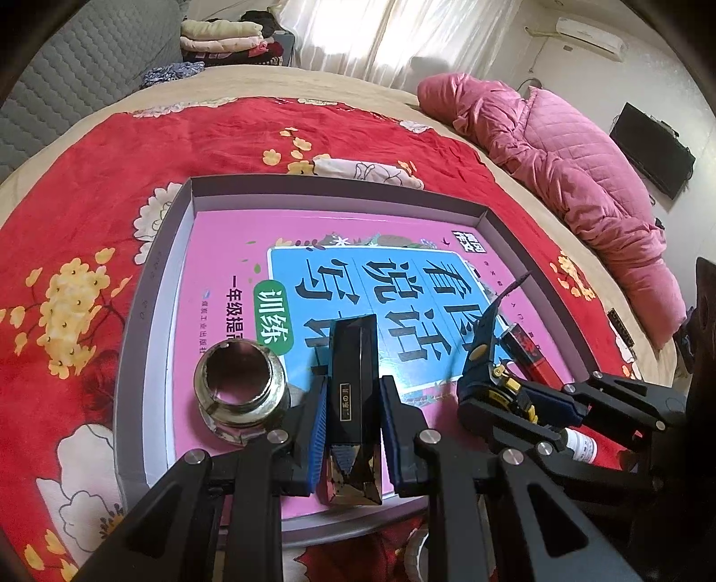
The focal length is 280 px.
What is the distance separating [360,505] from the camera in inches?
3.82

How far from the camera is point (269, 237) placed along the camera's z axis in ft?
0.609

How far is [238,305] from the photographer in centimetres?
14.7

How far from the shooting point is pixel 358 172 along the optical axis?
26.6 centimetres

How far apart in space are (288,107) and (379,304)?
1.507 feet

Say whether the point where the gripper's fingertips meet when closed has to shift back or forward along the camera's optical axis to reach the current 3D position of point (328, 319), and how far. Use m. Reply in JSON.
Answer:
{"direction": "forward", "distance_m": 0.026}

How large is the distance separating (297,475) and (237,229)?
0.567 ft

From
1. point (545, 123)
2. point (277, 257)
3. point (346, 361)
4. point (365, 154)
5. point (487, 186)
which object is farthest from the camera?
point (545, 123)

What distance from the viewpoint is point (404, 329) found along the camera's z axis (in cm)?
16.6

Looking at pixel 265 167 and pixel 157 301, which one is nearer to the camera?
pixel 157 301

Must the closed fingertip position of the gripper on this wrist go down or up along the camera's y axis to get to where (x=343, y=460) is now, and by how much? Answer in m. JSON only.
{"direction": "down", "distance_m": 0.023}

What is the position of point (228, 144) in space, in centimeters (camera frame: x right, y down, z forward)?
(-14.3, -19.2, 24.5)

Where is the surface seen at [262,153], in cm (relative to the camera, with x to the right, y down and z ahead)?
(-9.9, -17.2, 24.8)

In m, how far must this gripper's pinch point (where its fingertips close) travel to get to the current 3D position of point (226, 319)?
0.077

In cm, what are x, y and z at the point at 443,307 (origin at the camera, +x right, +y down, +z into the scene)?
(6.3, -0.4, 18.8)

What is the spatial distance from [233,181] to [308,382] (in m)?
0.162

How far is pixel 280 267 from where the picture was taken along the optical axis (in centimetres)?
17.1

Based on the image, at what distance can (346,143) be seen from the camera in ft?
1.076

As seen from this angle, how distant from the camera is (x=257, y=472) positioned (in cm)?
6.1

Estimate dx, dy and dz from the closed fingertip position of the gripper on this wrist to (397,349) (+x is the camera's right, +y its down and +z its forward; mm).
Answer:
(24, -14, 26)

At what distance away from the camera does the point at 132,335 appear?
0.092m

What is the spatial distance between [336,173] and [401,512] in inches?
11.18

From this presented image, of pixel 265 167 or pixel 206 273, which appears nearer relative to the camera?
pixel 206 273

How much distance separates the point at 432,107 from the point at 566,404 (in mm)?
1073

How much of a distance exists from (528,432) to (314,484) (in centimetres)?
8.9

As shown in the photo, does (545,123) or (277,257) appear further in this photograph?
(545,123)

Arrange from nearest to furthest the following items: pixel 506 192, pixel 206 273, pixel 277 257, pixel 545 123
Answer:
pixel 206 273, pixel 277 257, pixel 506 192, pixel 545 123
